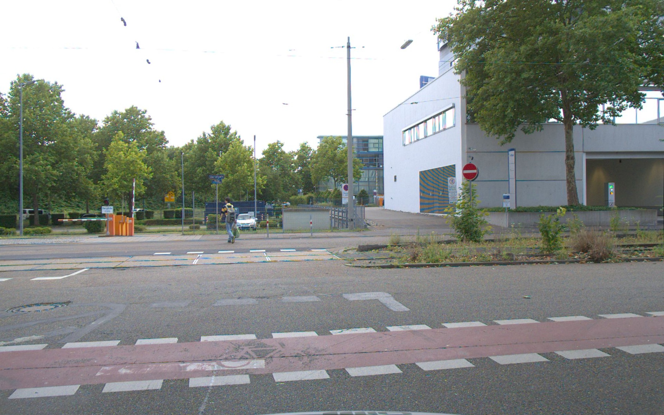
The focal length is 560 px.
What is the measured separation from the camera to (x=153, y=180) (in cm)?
7848

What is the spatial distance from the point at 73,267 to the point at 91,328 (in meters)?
8.78

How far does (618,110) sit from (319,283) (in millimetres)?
31264

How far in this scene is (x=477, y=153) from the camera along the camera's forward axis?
1476 inches

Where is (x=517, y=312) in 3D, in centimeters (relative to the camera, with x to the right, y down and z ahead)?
(245, 141, 757)

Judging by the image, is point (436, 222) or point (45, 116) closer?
point (436, 222)

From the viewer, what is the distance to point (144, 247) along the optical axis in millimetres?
21671

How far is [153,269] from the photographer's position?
13982 mm

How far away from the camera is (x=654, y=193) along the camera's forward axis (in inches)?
1704

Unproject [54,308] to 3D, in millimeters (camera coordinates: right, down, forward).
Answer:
(-4275, 1505, 8430)

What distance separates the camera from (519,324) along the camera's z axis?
22.5 feet

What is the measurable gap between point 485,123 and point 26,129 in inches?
2317

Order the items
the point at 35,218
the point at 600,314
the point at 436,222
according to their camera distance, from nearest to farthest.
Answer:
the point at 600,314, the point at 436,222, the point at 35,218

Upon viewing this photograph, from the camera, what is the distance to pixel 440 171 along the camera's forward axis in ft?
138

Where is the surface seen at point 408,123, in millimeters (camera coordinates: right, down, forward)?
(6438, -6906, 50408)

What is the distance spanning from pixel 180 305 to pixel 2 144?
65.6 m

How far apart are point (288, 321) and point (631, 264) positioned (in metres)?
9.40

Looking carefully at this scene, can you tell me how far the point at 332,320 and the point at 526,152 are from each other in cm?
3365

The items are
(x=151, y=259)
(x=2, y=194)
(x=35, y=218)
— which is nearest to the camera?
(x=151, y=259)

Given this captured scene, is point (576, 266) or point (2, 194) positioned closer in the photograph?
point (576, 266)

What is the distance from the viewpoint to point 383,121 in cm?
6037

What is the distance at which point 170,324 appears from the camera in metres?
7.06

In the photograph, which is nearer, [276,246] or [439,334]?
[439,334]
